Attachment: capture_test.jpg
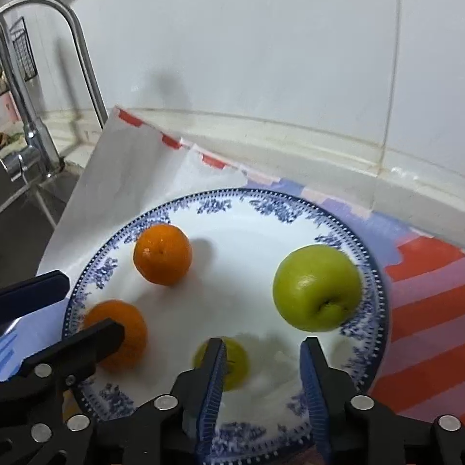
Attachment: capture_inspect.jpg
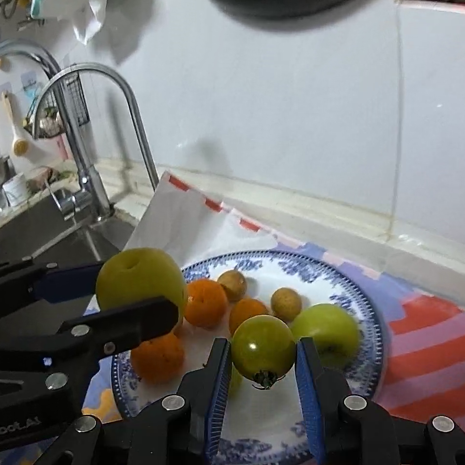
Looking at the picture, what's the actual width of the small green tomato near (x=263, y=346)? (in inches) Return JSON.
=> {"result_in": 1.1}
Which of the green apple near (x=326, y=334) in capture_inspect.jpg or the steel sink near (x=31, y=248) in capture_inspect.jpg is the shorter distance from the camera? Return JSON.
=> {"result": "green apple"}
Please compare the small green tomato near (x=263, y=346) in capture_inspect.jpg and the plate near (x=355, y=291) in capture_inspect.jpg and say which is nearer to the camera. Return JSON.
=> {"result": "small green tomato"}
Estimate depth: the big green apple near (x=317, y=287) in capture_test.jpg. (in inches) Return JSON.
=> {"result_in": 5.9}
